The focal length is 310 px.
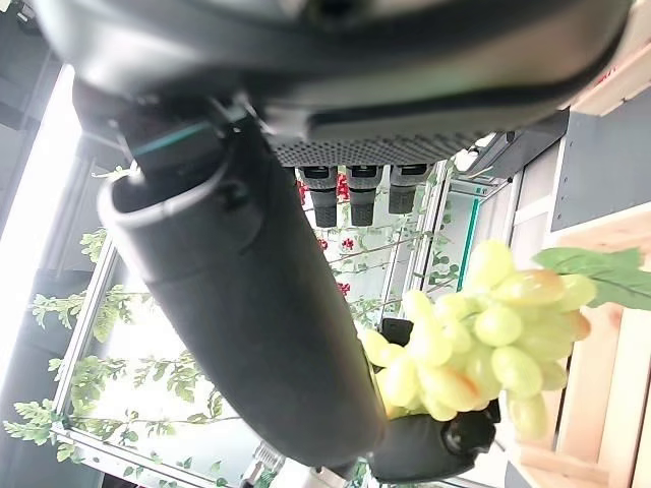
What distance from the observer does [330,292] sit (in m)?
0.070

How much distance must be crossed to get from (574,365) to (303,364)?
582 mm

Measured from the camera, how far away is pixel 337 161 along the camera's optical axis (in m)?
0.082

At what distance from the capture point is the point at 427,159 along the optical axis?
0.078 meters

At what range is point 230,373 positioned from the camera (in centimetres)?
6.5

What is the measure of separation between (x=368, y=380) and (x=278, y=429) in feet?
0.088

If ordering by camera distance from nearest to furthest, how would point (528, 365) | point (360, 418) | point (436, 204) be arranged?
point (360, 418) < point (528, 365) < point (436, 204)

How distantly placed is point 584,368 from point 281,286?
1.972ft

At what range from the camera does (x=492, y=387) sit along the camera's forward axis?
0.520 feet

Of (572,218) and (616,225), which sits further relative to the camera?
(572,218)

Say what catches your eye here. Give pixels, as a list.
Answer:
- green grapes [478,341]

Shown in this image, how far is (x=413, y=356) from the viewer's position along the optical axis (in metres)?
0.177

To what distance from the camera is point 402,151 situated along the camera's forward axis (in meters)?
0.075

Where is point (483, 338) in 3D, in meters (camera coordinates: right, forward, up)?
(0.086, 0.167, -0.047)

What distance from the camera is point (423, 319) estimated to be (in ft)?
0.624

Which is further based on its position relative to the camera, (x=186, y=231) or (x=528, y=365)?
(x=528, y=365)

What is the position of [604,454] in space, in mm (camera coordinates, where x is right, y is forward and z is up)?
(414, 446, -304)

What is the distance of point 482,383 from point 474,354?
15mm
